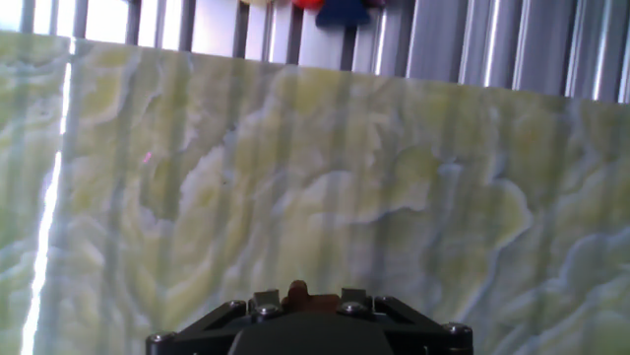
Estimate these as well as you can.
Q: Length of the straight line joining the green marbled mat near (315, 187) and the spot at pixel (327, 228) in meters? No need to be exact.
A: 0.03m
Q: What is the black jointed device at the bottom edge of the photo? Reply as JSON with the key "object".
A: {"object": "gripper"}
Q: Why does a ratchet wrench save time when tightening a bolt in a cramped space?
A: It turns the bolt one way and swings back freely, so you don't have to lift it off and reset it after each stroke.
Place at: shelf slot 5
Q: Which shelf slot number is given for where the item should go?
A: The item should go in shelf slot 5.
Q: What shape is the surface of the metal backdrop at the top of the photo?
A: Ridged, with parallel grooves
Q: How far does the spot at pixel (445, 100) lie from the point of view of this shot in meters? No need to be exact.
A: 0.33m
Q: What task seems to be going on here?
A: Unclear; no task is plainly visible
